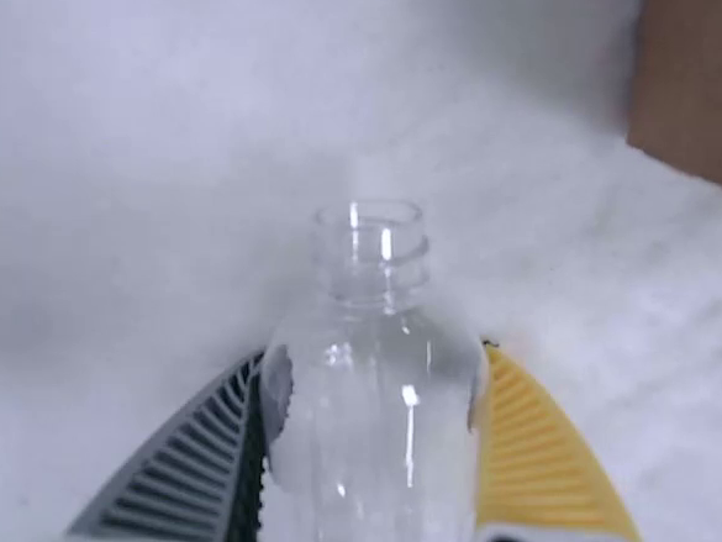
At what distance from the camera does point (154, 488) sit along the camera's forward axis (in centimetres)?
9.6

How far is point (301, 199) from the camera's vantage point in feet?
0.365

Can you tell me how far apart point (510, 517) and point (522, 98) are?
0.074m

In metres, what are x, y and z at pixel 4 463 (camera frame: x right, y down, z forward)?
(-0.087, 0.047, 0.133)

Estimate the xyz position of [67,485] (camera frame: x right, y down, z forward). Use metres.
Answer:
(-0.072, 0.053, 0.136)

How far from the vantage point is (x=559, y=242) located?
0.116 meters

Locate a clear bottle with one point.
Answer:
(373, 411)

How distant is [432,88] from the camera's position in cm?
10.4

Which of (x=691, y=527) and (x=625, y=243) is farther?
(x=691, y=527)

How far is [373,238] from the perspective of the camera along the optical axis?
12.3 cm

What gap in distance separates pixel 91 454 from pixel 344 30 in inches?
4.40

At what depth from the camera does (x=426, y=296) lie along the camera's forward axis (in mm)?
130

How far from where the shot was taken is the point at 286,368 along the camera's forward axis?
129 mm

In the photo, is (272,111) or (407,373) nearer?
(272,111)

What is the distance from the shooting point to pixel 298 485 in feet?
0.438

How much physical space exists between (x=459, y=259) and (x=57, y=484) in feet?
0.367

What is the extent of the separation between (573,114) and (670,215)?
0.099 ft
